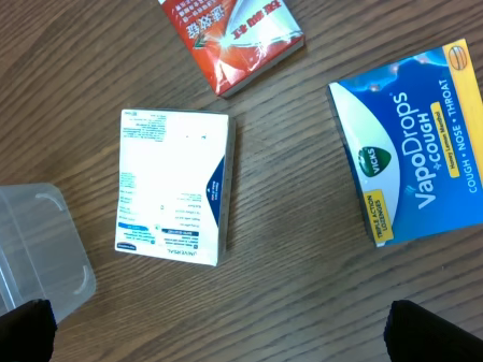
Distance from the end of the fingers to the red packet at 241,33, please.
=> Estimated at 19.9 cm.
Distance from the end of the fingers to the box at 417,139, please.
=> Estimated at 18.8 cm.
